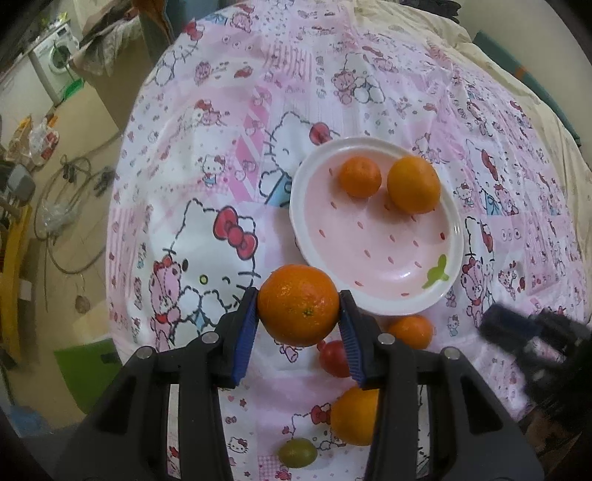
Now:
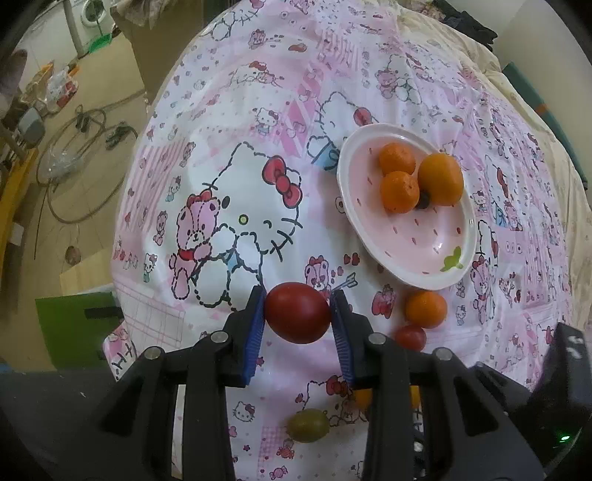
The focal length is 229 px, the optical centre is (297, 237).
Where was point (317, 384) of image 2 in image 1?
[301, 416]
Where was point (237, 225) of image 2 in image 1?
[199, 285]
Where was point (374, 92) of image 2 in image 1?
[332, 101]
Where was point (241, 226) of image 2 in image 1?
[203, 286]
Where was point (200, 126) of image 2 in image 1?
[155, 187]
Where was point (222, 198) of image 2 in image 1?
[181, 262]
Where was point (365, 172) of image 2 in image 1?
[326, 197]
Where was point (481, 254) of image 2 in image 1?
[471, 255]
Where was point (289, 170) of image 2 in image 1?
[241, 219]
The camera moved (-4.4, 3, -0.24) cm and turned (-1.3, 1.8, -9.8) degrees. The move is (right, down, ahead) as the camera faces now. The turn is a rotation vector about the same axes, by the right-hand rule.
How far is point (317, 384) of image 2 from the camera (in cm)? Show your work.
Same point in image 1: (301, 416)
Lens distortion: too large to triangulate
Depth ≈ 15.7 cm
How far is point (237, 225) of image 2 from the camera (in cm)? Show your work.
Same point in image 1: (199, 285)
Lens distortion: too large to triangulate
Depth ≈ 16.9 cm
